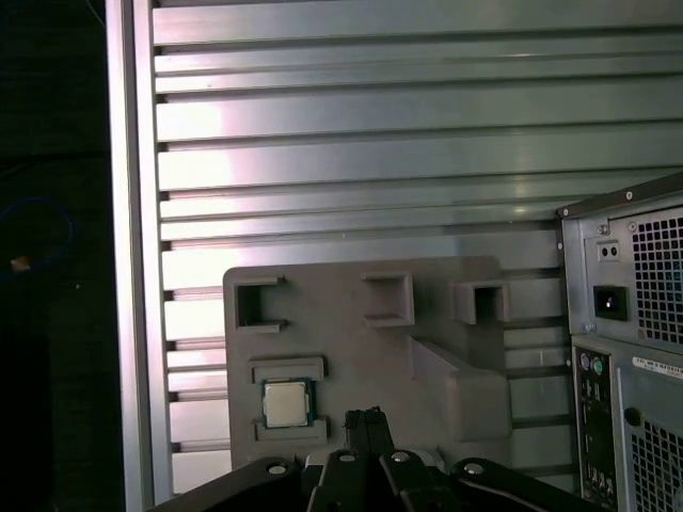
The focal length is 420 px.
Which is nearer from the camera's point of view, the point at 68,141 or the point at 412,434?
the point at 412,434

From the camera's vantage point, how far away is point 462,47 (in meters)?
0.349

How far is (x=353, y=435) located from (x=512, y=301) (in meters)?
0.245

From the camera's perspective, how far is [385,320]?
11.52 inches

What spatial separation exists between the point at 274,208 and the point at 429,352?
0.165m

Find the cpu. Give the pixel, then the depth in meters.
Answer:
(286, 403), 0.313 meters

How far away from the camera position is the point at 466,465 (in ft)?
0.351

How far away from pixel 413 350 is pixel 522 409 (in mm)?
106

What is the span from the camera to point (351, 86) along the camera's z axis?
0.345m

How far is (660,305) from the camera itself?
0.256 m

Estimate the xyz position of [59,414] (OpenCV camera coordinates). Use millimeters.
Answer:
(-778, 422, 1149)

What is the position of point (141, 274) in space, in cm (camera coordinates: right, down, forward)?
(-16.1, 1.1, 33.8)

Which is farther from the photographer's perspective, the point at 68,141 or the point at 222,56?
the point at 68,141

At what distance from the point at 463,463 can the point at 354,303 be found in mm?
225

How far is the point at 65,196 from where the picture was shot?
1.175 m

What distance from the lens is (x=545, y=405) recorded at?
338 millimetres

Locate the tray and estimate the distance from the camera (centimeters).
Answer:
[352,341], 33.0 centimeters

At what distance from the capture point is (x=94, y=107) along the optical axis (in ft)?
3.857
